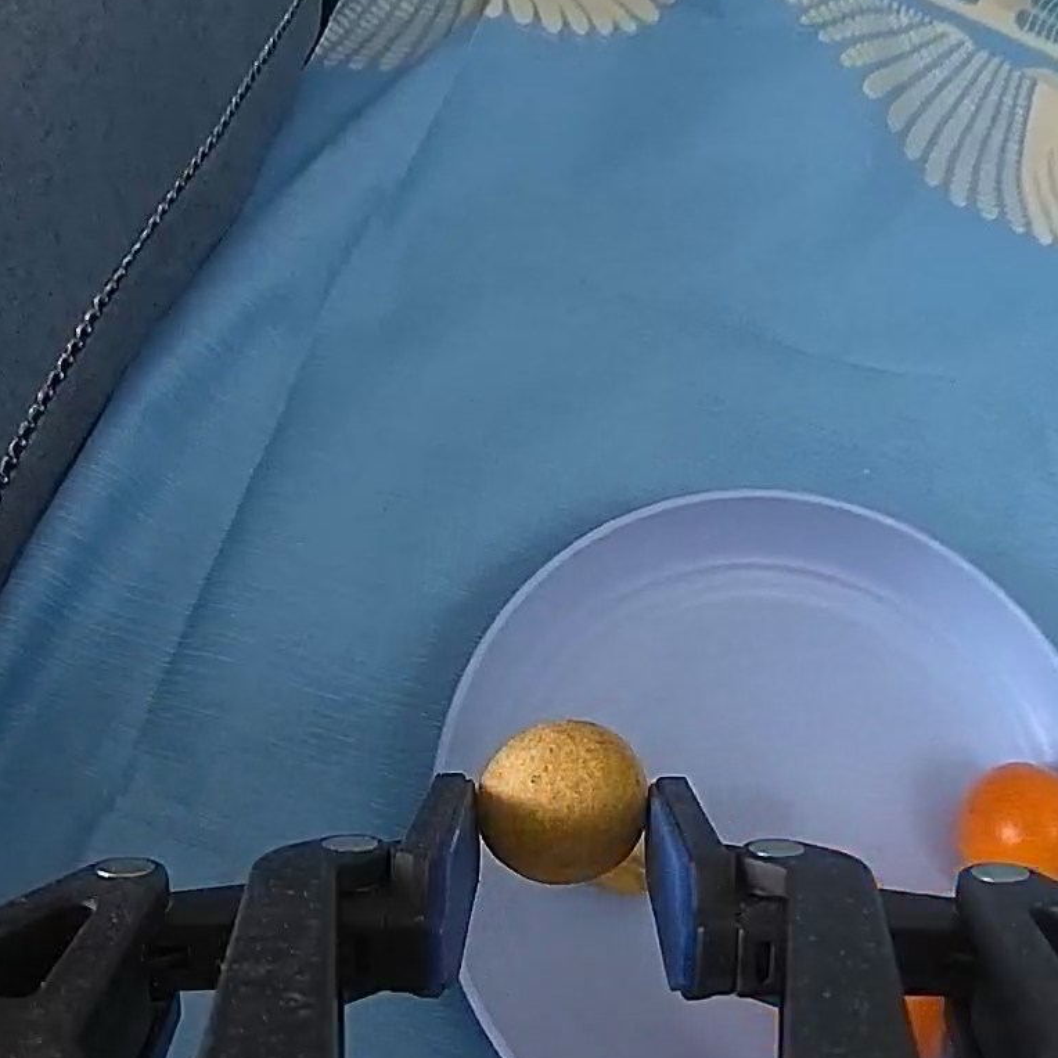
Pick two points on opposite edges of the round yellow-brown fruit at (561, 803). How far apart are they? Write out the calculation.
True size ≈ 2.2 cm
Opposite edges: (561, 720), (561, 884)
Apparent size = 884 - 720 = 164 px
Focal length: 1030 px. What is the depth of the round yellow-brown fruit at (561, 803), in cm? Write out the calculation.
Depth = focal length · true size / apparent size = 1030 · 2.2 / 164 = 13.8 cm
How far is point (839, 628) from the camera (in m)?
0.287
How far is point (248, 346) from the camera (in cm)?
30.1
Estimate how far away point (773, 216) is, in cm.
37.0
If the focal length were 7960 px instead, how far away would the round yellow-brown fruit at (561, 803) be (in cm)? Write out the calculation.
Depth = focal length · true size / apparent size = 7960 · 2.2 / 164 = 106.8 cm
